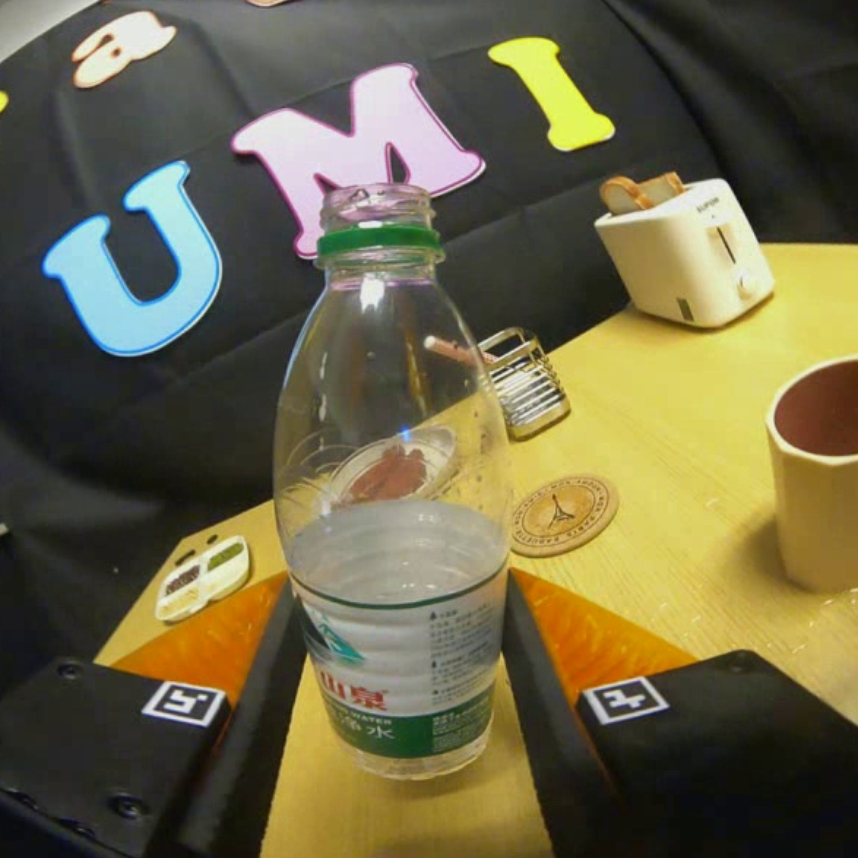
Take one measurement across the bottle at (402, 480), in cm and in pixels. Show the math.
Physical size ≈ 5.5 cm
Opposite edges: (275, 487), (507, 476)
Apparent size = √((507 − 275)² + (487 − 476)²) = 232 px
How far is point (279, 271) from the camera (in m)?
0.711
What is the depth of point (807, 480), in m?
0.139
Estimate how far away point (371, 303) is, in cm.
10.5
